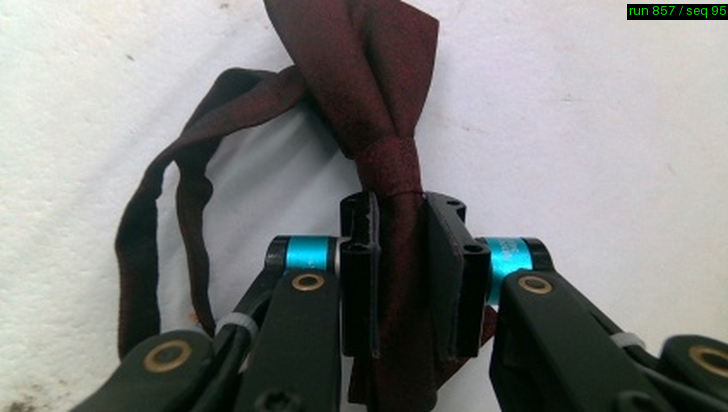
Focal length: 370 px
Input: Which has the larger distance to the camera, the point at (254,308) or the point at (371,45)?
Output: The point at (371,45).
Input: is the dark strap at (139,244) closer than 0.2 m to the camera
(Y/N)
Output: Y.
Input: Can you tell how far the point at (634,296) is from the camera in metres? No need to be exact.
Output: 0.12 m.
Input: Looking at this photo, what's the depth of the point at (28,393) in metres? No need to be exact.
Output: 0.10 m.
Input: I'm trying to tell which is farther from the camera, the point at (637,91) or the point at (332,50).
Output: The point at (637,91).
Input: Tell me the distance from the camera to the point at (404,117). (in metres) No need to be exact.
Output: 0.10 m.
